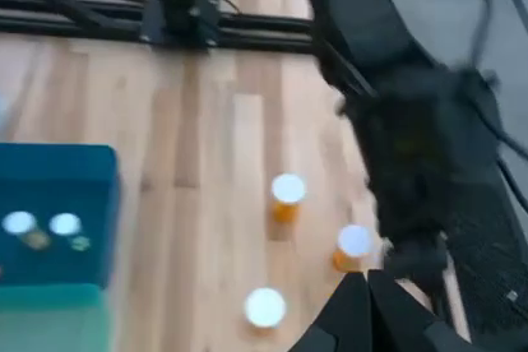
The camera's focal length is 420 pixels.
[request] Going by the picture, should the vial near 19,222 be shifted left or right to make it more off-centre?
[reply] left
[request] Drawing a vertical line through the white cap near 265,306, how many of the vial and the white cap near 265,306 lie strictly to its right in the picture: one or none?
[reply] none
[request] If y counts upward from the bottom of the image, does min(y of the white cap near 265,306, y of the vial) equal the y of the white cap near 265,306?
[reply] yes
